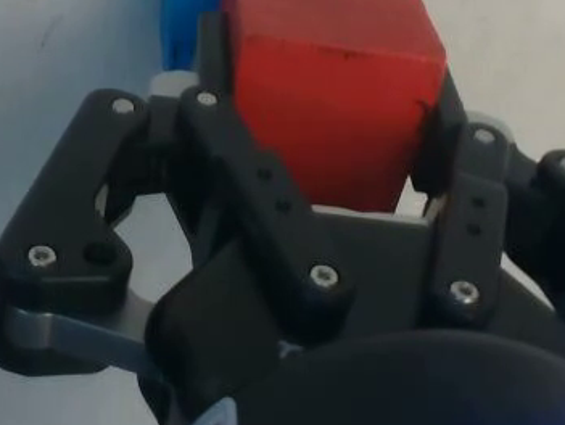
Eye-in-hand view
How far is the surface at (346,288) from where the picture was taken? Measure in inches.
approx. 5 in
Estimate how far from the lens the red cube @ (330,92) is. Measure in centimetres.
approx. 21 cm
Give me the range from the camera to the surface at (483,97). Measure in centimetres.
approx. 36 cm
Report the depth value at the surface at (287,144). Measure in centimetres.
approx. 22 cm
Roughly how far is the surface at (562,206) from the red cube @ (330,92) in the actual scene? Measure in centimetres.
approx. 5 cm
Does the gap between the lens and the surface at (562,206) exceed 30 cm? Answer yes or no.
no
